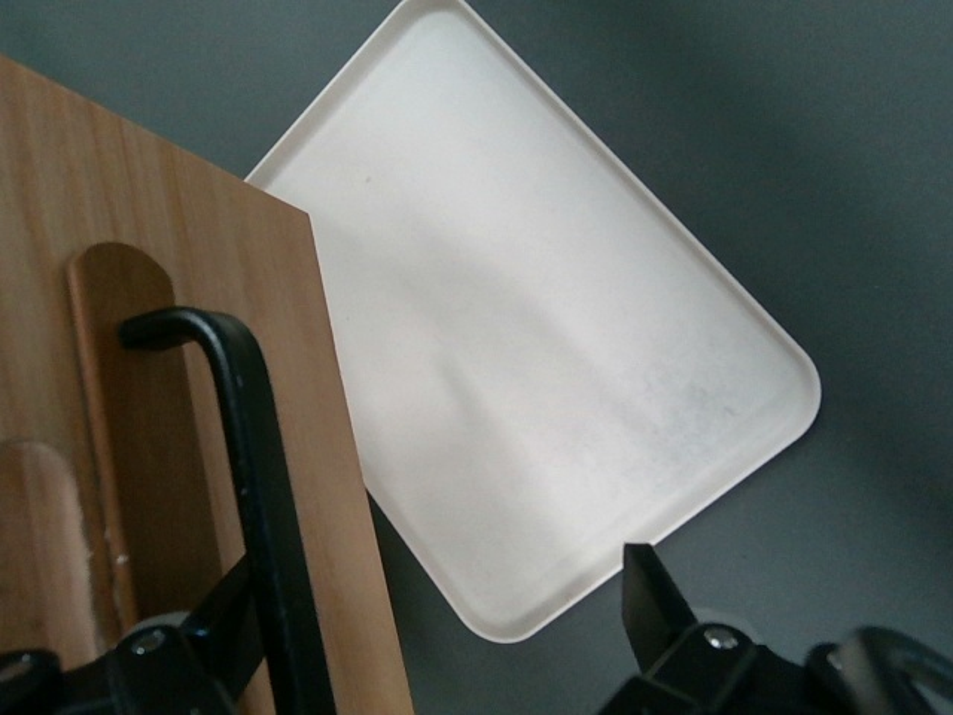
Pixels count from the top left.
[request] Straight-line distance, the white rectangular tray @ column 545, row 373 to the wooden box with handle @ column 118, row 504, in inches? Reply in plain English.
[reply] Straight-line distance, the white rectangular tray @ column 545, row 373 to the wooden box with handle @ column 118, row 504: 10.8 inches.
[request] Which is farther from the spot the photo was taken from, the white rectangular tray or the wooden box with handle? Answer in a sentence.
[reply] Between the wooden box with handle and the white rectangular tray, the one that lies farther from the camera is the white rectangular tray.
